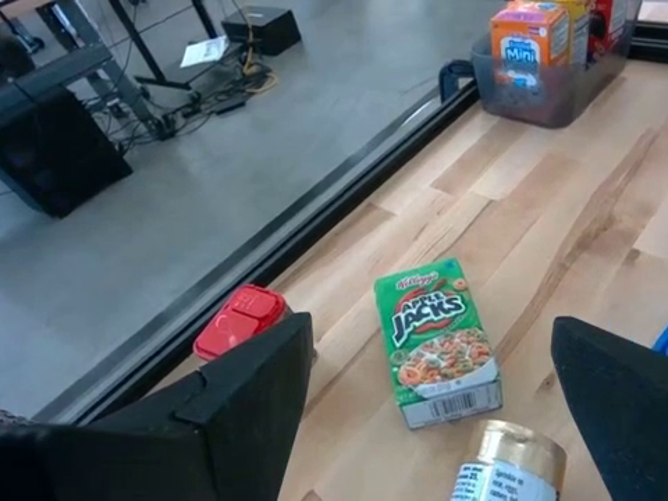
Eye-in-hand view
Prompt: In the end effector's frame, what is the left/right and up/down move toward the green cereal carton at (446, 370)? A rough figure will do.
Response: 3 centimeters right and 13 centimeters down to line up with the green cereal carton.

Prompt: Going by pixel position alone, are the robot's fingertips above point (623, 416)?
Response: Yes.

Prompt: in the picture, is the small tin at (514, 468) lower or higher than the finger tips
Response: The small tin at (514, 468) is lower in the picture.

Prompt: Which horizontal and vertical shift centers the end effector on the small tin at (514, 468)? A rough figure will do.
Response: Move the gripper 6 centimeters right and 14 centimeters down.

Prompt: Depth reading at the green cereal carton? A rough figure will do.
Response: Maybe 32 centimeters.

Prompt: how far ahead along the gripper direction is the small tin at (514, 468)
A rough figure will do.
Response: Still 10 centimeters.

